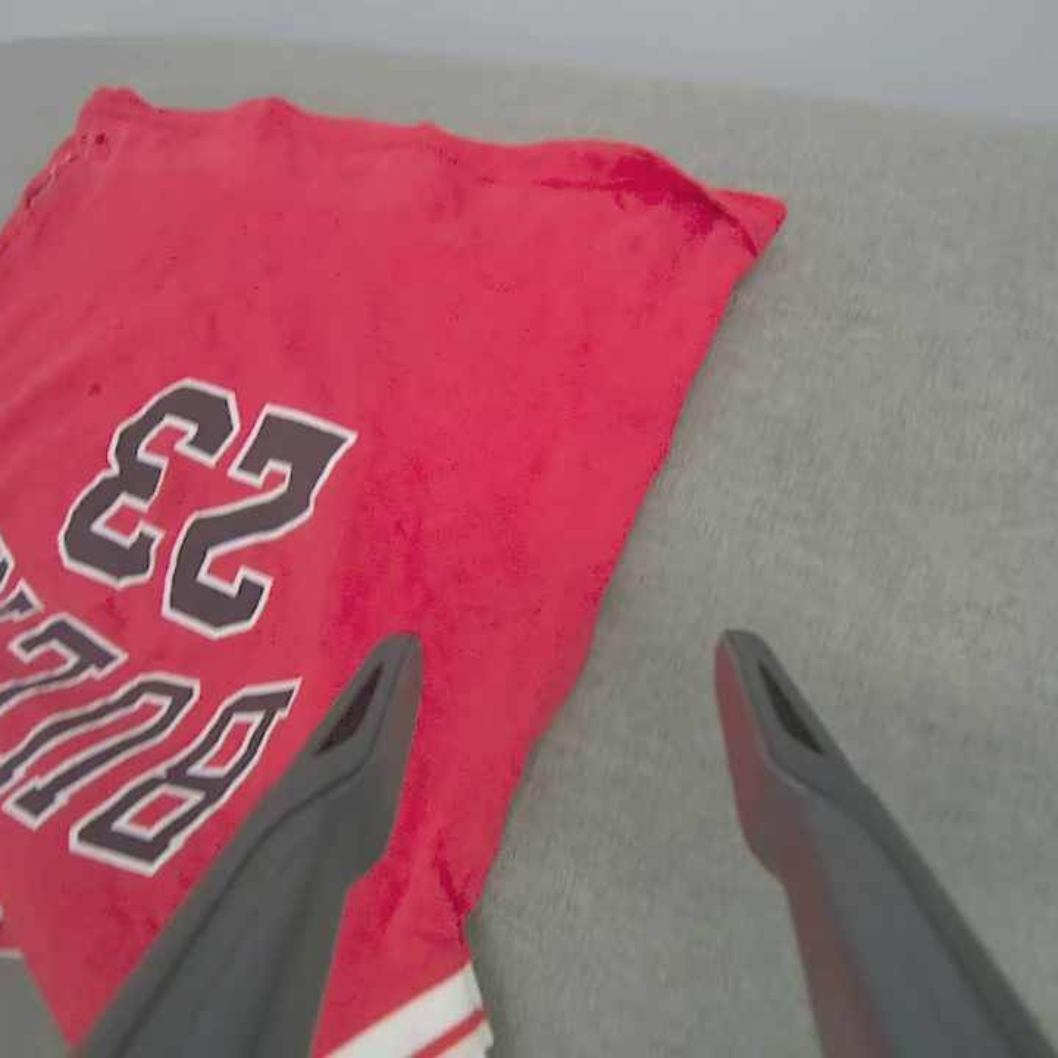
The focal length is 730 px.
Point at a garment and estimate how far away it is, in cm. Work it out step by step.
Location: (281, 413)
Edges: (32, 973), (340, 120)
Size in the image = sqrt((340 - 32)^2 + (973 - 120)^2) = 907 px
True size: about 34.1 cm
Distance = focal length * true size / size in the image = 730 * 34.1 / 907 = 27.4 cm
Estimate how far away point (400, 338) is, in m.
0.28
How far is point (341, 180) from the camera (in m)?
0.32
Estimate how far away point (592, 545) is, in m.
0.23
